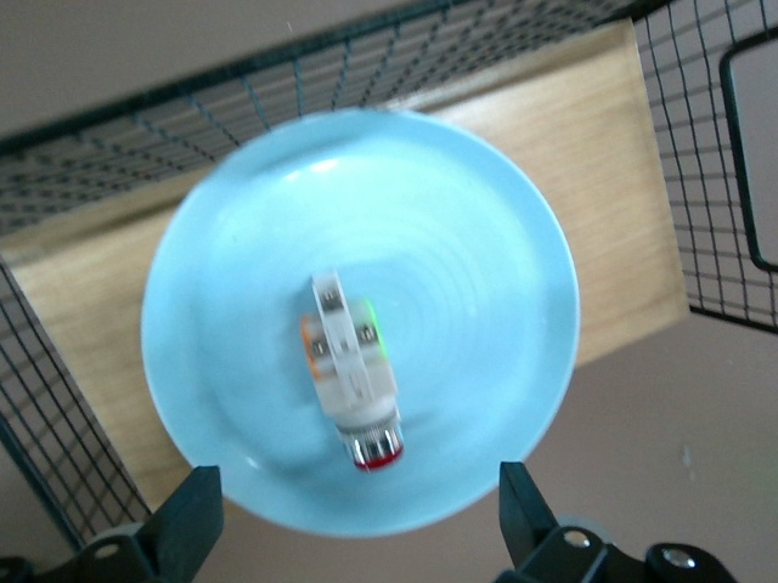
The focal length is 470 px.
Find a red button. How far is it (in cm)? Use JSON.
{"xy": [354, 378], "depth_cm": 19.6}
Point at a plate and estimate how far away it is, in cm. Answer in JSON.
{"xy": [474, 232], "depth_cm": 21.8}
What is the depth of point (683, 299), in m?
0.251
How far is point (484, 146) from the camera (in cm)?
20.0
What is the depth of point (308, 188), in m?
0.199
